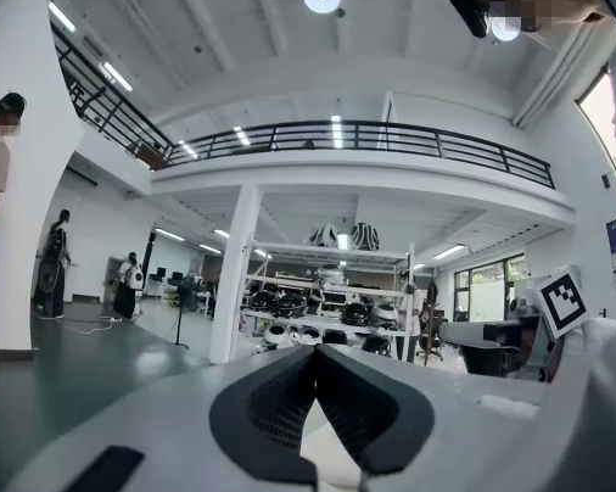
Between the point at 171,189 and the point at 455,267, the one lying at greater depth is the point at 455,267.
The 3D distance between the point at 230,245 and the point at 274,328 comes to 1.15 m.
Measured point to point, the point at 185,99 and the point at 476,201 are 6.82 m apart.
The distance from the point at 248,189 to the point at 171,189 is 1.66 m.
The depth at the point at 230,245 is 2.18 m.
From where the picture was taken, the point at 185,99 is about 3.77 m away.
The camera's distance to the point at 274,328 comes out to 2.12 m.
